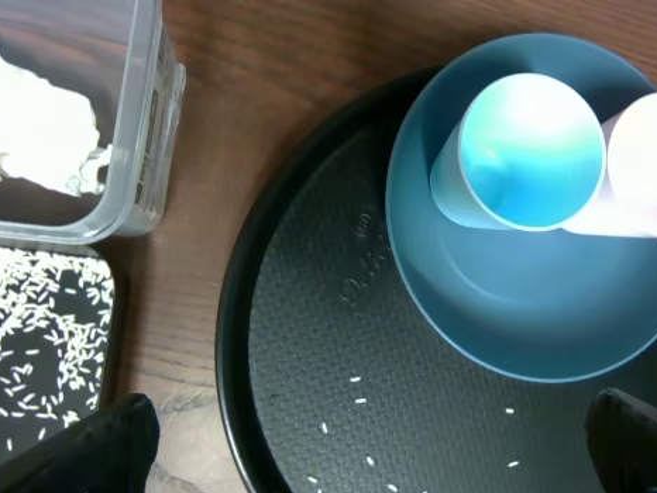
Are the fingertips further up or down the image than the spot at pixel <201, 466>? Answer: Up.
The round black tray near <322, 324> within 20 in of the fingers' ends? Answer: Yes.
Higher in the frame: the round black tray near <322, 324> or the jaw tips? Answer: The round black tray near <322, 324>.
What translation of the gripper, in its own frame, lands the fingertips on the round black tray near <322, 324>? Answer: Left 1.2 in, then down 3.6 in, then forward 6.4 in.
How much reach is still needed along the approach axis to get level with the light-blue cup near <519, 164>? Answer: Around 7.7 in.
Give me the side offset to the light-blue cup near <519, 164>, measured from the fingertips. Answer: Right 3.4 in.
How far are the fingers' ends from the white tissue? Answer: Around 9.6 in.
